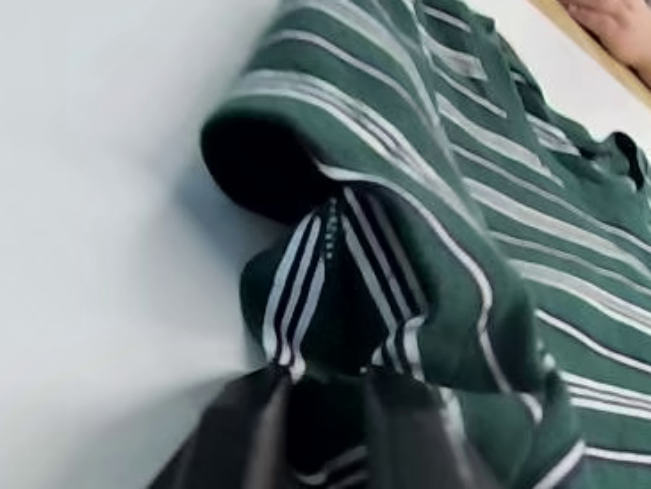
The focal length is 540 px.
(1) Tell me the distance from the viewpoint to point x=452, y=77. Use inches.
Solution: roughly 9.2in
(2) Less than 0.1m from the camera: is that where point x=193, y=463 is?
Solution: yes
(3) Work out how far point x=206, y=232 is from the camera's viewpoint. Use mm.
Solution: roughly 119mm
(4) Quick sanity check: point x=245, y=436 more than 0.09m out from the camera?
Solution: no
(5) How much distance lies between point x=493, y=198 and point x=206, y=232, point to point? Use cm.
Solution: roughly 11.6cm
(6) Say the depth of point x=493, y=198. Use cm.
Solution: roughly 19.6cm
